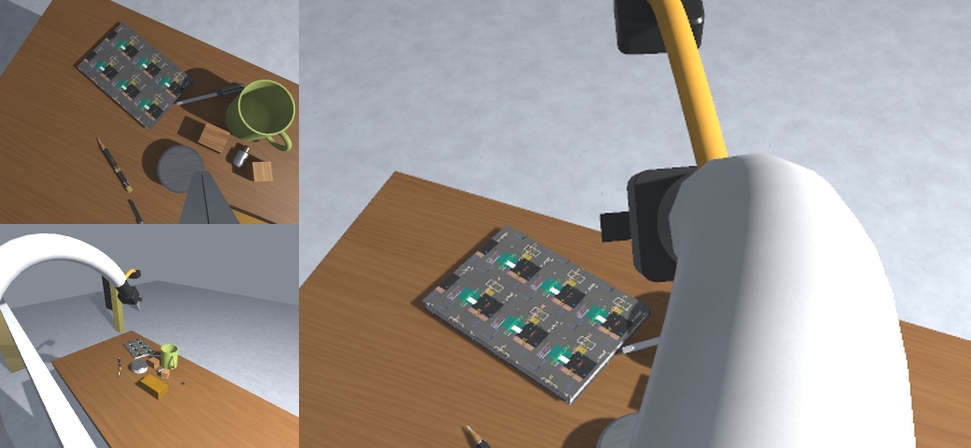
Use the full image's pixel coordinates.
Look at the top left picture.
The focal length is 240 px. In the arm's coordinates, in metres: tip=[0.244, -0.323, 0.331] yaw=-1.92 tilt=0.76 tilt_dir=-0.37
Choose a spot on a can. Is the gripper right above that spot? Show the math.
Can: pixel (178, 168)
Going straight down, the gripper lands at: (185, 164)
Gap right in the picture: about -0.012 m
Gap up in the picture: about -0.006 m
Picture right, in the arm's axes = (cos(yaw), sin(yaw)) = (cos(-1.92), sin(-1.92)) = (-0.342, -0.940)
Picture up, in the arm's axes = (-sin(yaw), cos(yaw)) = (0.940, -0.342)
Move = gap right * picture right + gap up * picture up = -0.012 * (-0.342, -0.940) + (-0.006) * (0.940, -0.342) = (-0.002, 0.013) m
Target = tip + move = (0.244, -0.323) + (-0.002, 0.013) = (0.242, -0.310) m
Distance to move = sqrt((-0.002)^2 + 0.013^2) = 0.013 m
Lined up (within 0.02 m)? 0.013 < 0.02, so yes
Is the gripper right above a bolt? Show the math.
Bolt: pixel (137, 213)
Going straight down, the gripper lands at: (185, 164)
Gap right in the picture: about -0.090 m
Gap up in the picture: about -0.086 m
Picture right, in the arm's axes = (cos(yaw), sin(yaw)) = (cos(-1.92), sin(-1.92)) = (-0.342, -0.940)
Picture up, in the arm's axes = (-sin(yaw), cos(yaw)) = (0.940, -0.342)
Move = gap right * picture right + gap up * picture up = -0.090 * (-0.342, -0.940) + (-0.086) * (0.940, -0.342) = (-0.050, 0.114) m
Target = tip + move = (0.244, -0.323) + (-0.050, 0.114) = (0.194, -0.209) m
Distance to move = sqrt((-0.050)^2 + 0.114^2) = 0.124 m
Lined up (within 0.02 m)? 0.124 >= 0.02, so no
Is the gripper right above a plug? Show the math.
Plug: pixel (241, 156)
Going straight down, the gripper lands at: (185, 164)
Gap right in the picture: about 0.105 m
Gap up in the picture: about 0.012 m
Picture right, in the arm's axes = (cos(yaw), sin(yaw)) = (cos(-1.92), sin(-1.92)) = (-0.342, -0.940)
Picture up, in the arm's axes = (-sin(yaw), cos(yaw)) = (0.940, -0.342)
Move = gap right * picture right + gap up * picture up = 0.105 * (-0.342, -0.940) + 0.012 * (0.940, -0.342) = (-0.025, -0.103) m
Target = tip + move = (0.244, -0.323) + (-0.025, -0.103) = (0.219, -0.426) m
Distance to move = sqrt((-0.025)^2 + (-0.103)^2) = 0.106 m
Lined up (within 0.02 m)? 0.106 >= 0.02, so no
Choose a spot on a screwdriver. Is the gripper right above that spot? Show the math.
Screwdriver: pixel (218, 93)
Going straight down, the gripper lands at: (185, 164)
Gap right in the picture: about 0.070 m
Gap up in the picture: about 0.136 m
Picture right, in the arm's axes = (cos(yaw), sin(yaw)) = (cos(-1.92), sin(-1.92)) = (-0.342, -0.940)
Picture up, in the arm's axes = (-sin(yaw), cos(yaw)) = (0.940, -0.342)
Move = gap right * picture right + gap up * picture up = 0.070 * (-0.342, -0.940) + 0.136 * (0.940, -0.342) = (0.104, -0.112) m
Target = tip + move = (0.244, -0.323) + (0.104, -0.112) = (0.348, -0.435) m
Distance to move = sqrt(0.104^2 + (-0.112)^2) = 0.153 m
Lined up (within 0.02 m)? 0.153 >= 0.02, so no
